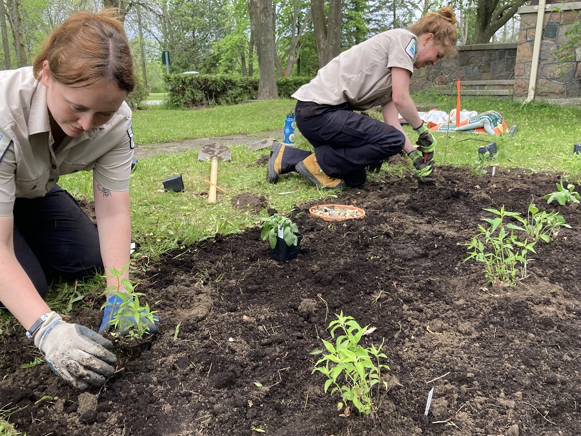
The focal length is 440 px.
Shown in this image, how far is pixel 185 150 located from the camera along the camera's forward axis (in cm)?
553

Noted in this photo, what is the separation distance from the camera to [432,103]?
10.1 m

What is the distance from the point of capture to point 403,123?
6.33m

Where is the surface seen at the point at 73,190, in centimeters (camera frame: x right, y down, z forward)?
(-168, -21, 338)

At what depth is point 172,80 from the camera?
14134mm

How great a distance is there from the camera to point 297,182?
3739 millimetres

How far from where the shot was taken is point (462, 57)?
10.8m

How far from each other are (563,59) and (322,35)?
5468 mm

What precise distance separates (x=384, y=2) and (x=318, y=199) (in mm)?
26488

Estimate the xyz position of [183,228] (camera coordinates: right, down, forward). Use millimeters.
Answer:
(-659, 67, 2693)

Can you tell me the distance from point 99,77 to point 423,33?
2.56 metres

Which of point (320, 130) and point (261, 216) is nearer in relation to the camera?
point (261, 216)

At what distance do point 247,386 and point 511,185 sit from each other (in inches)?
108

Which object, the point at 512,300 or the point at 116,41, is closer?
the point at 116,41

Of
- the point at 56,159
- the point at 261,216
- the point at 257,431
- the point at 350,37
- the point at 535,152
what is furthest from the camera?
the point at 350,37

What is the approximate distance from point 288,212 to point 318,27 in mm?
9471

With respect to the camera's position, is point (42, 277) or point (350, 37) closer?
point (42, 277)

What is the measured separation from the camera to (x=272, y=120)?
8.96 m

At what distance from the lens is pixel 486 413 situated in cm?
129

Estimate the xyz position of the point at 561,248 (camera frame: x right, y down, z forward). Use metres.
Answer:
(1.38, 0.15, 2.28)

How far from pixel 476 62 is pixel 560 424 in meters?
10.9

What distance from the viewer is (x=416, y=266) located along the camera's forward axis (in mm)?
2146

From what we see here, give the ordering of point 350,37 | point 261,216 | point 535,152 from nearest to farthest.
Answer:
point 261,216, point 535,152, point 350,37
